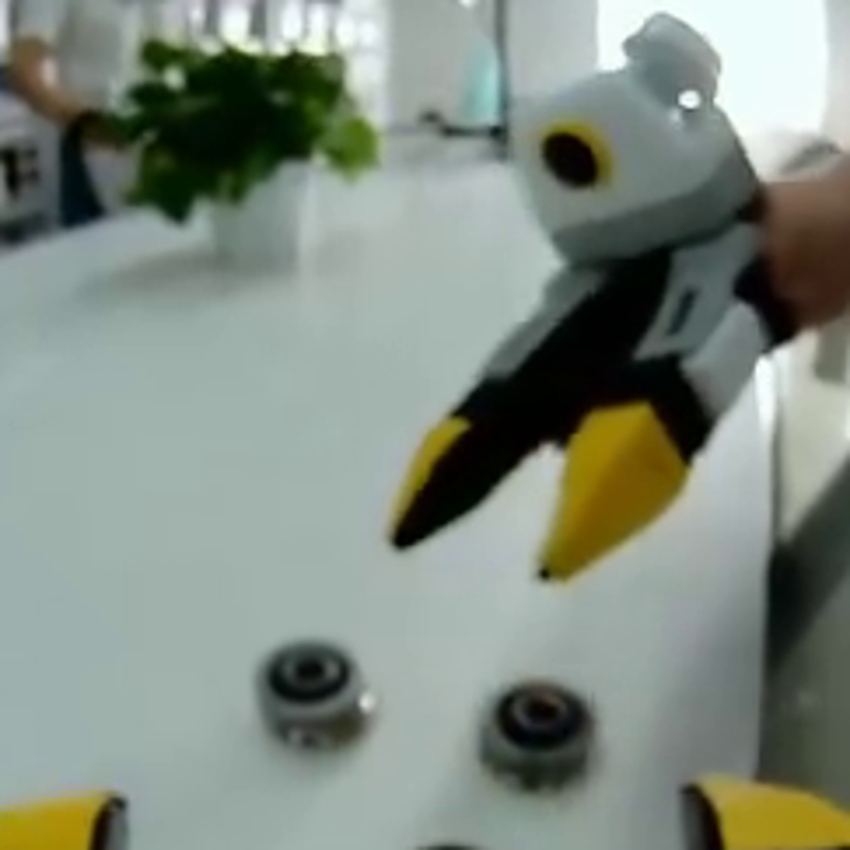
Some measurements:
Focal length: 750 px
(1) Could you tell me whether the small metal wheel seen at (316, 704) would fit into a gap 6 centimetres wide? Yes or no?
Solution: Yes
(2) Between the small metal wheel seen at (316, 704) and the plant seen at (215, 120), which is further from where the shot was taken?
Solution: The plant
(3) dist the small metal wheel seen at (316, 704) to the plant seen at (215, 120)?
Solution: About 0.731 metres
